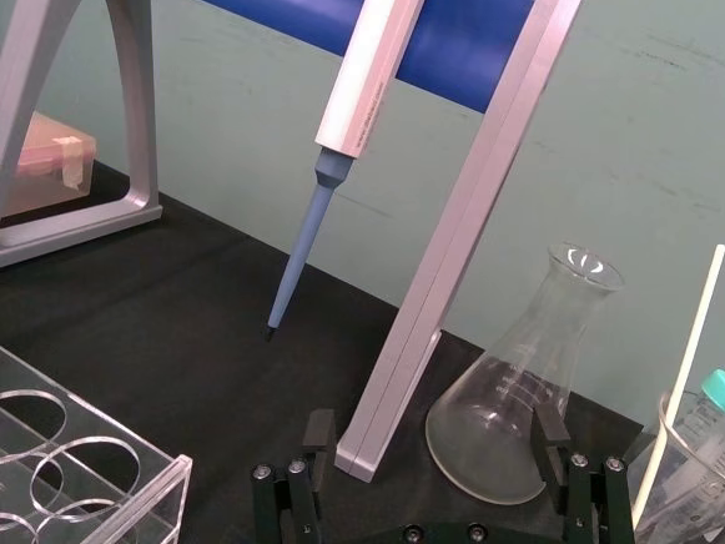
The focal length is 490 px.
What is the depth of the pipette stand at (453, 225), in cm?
23.9
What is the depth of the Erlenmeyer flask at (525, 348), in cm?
28.3
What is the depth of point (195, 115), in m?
0.765
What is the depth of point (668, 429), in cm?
25.0
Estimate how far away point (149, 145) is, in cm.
40.0
